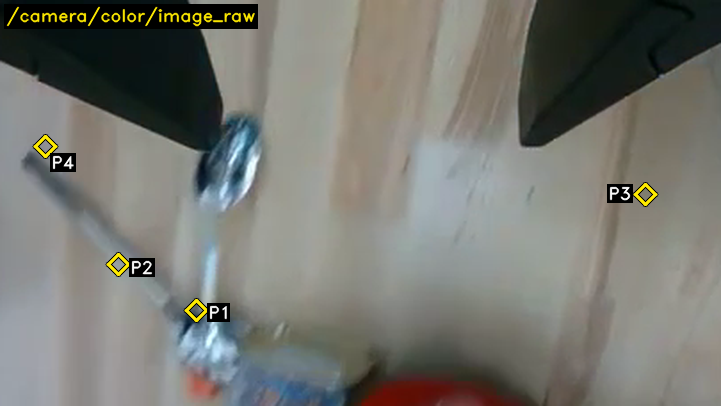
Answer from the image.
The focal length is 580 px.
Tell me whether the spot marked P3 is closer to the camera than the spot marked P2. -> yes
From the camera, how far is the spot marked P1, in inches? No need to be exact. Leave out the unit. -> 14
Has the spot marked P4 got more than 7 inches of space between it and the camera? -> yes
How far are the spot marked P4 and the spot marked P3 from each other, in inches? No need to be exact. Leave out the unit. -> 13
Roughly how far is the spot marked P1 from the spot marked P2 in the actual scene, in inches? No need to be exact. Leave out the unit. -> 2
